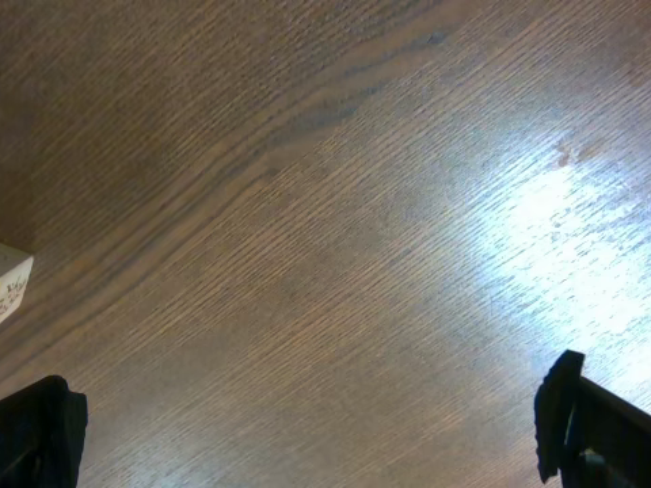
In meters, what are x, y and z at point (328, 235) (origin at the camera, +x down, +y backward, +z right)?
(-0.004, -0.219, 0.001)

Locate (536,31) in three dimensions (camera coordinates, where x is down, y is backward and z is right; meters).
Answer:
(-0.096, -0.205, 0.094)

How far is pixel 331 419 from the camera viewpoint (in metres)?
0.253

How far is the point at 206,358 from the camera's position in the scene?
9.01 inches

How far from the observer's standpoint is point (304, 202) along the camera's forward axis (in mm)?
212

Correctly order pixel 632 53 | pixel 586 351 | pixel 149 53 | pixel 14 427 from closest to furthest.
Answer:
1. pixel 14 427
2. pixel 149 53
3. pixel 632 53
4. pixel 586 351

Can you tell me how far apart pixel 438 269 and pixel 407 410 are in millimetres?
87

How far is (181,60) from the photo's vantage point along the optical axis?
184 millimetres

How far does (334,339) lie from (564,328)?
131mm

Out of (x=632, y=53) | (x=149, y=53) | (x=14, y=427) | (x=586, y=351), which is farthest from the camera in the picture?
(x=586, y=351)

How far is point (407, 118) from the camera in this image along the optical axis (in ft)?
0.680

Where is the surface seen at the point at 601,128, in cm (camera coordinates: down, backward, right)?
(-5.6, -22.4, 13.3)

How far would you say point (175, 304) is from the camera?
0.217 metres

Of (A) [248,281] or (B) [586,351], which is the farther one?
(B) [586,351]

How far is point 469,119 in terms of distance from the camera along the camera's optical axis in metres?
0.212

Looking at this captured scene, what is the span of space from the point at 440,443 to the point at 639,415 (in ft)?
0.706

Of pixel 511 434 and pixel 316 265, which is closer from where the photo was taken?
pixel 316 265

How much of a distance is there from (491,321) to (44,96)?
0.247 metres

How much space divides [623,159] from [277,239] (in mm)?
177

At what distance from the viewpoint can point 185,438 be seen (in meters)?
0.242

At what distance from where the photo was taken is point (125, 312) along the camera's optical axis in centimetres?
21.4

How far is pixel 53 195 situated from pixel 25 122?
0.034m
